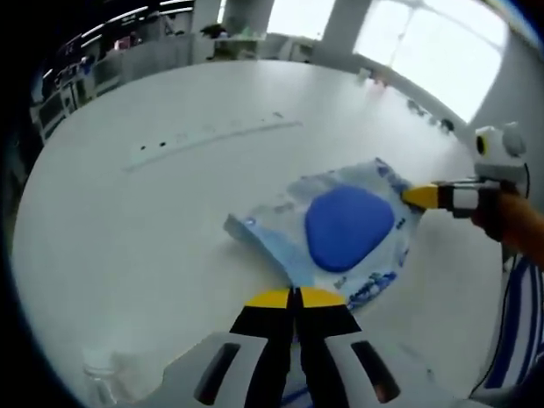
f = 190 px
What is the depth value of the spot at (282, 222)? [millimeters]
158 millimetres
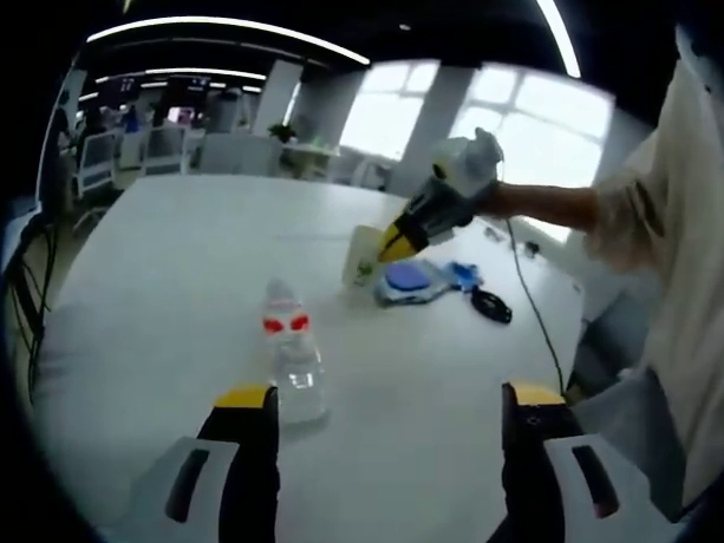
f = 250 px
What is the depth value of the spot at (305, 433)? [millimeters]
183 millimetres
